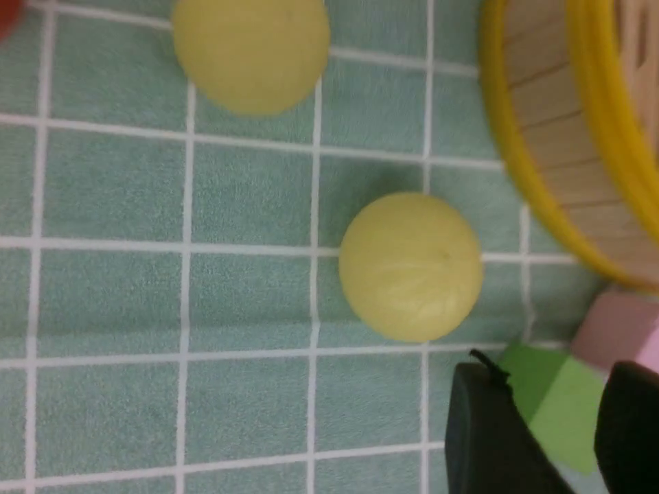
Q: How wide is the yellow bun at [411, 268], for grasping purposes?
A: 5.2 centimetres
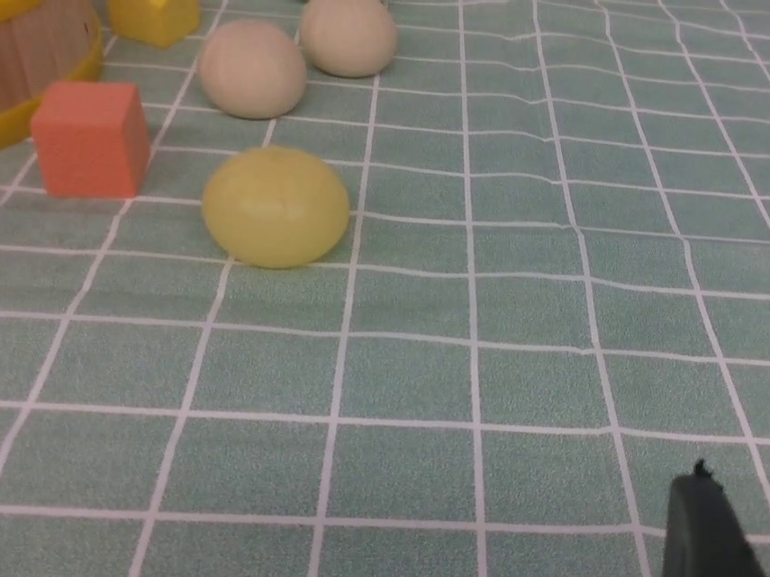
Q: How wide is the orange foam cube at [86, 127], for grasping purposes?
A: 4.7 centimetres
